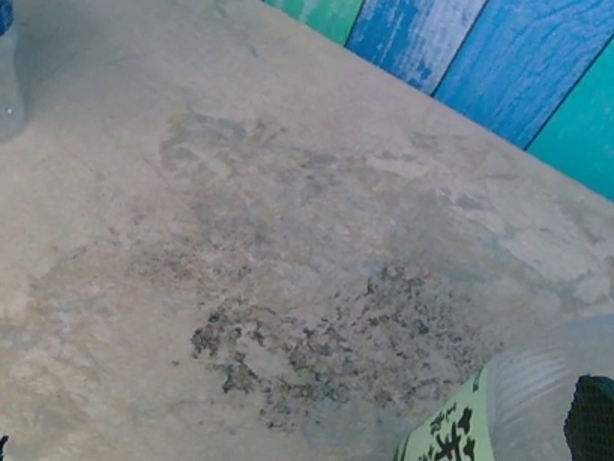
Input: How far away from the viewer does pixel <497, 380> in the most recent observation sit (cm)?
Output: about 20.6 cm
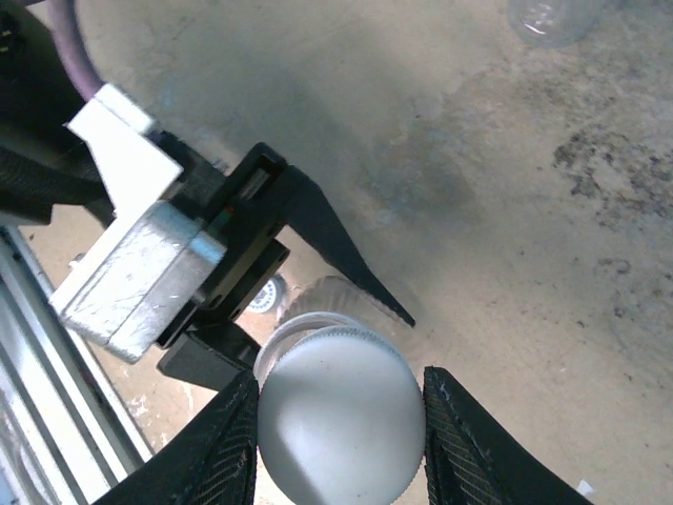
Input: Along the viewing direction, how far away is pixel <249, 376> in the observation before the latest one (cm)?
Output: about 31.5 cm
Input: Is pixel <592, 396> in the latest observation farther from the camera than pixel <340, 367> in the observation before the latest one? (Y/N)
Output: N
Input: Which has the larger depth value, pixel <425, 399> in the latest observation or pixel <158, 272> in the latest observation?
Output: pixel <158, 272> in the latest observation
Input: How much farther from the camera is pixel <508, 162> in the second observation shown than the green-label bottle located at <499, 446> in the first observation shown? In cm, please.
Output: 11.3 cm
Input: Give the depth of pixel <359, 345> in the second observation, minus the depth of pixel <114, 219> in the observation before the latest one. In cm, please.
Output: -25.7 cm
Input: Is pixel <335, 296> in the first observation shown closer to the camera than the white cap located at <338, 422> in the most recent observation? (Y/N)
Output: N
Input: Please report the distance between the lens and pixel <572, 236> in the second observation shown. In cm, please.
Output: about 29.3 cm
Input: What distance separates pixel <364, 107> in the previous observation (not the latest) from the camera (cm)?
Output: about 49.0 cm
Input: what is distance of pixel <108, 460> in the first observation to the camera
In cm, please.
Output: about 26.9 cm
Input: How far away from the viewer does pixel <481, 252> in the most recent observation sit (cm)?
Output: about 30.1 cm
